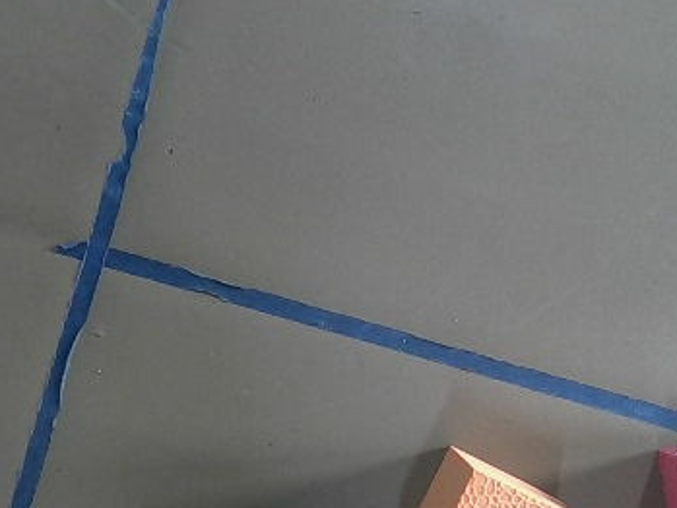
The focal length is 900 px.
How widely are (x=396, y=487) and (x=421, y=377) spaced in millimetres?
56

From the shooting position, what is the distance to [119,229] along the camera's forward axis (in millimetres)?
432

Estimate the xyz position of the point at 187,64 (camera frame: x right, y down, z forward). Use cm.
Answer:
(-7.2, -9.0, 43.8)

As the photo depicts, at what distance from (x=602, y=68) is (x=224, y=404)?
0.246m

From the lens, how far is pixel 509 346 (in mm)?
438

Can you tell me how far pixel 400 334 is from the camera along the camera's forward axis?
1.430 ft

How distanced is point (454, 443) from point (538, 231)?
0.111 metres

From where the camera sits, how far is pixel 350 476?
43.1cm

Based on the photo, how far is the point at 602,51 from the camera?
447mm

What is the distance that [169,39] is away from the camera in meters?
0.438

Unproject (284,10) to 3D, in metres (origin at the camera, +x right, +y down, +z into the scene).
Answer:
(-0.026, -0.116, 0.441)

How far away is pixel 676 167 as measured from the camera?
446mm

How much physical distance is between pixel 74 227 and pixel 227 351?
0.308ft

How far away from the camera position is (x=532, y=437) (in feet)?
1.431

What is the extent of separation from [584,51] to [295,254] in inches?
6.77

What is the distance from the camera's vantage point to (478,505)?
373 mm

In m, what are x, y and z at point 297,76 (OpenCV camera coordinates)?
(-0.020, -0.085, 0.440)

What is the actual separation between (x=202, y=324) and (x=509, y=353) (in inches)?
5.91
